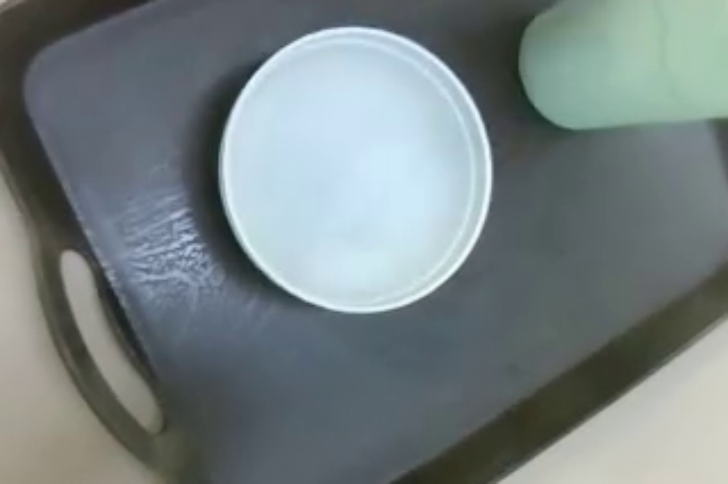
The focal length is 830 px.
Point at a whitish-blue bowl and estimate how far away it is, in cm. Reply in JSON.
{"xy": [356, 167], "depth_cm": 36.0}
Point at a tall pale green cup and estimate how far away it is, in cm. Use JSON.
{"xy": [688, 17], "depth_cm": 27.9}
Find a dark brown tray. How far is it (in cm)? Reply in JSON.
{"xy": [139, 130], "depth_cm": 33.9}
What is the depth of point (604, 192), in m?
0.43
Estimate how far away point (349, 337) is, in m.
0.38
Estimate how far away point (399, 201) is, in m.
0.36
